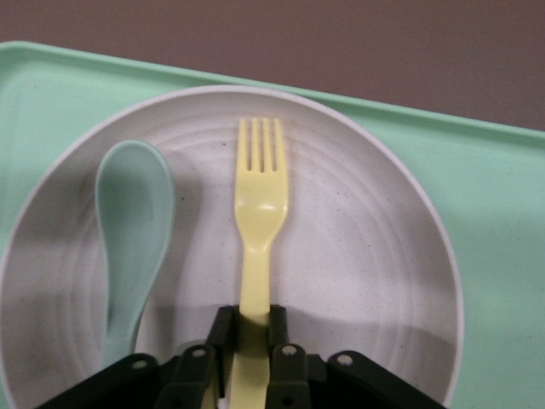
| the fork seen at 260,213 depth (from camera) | 0.155 m |
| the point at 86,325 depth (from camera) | 0.159 m |
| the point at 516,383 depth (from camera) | 0.161 m |
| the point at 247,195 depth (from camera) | 0.155 m |
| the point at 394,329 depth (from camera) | 0.160 m |
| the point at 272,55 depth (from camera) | 0.166 m |
